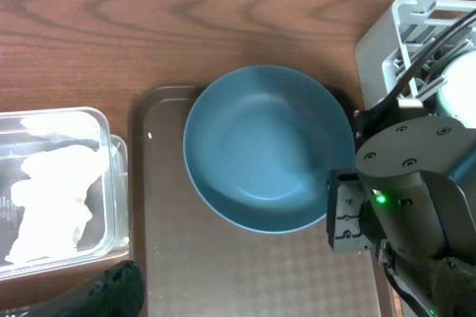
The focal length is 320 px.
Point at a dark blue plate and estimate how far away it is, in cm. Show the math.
Pixel: (264, 148)
Edges: (224, 217), (308, 77)
Size in the image = √((308 - 224)² + (217 - 77)²) = 163 px
Actual size ≈ 19.8 cm
Distance = focal length × actual size / size in the image = 320 × 19.8 / 163 = 38.9 cm
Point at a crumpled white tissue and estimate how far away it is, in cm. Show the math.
Pixel: (52, 202)
Edges: (51, 257), (59, 149)
Size in the image = √((59 - 51)² + (257 - 149)²) = 108 px
Actual size ≈ 10.8 cm
Distance = focal length × actual size / size in the image = 320 × 10.8 / 108 = 32.0 cm
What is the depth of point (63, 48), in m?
0.39
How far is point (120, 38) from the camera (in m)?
0.41
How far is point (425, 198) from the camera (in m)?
0.14
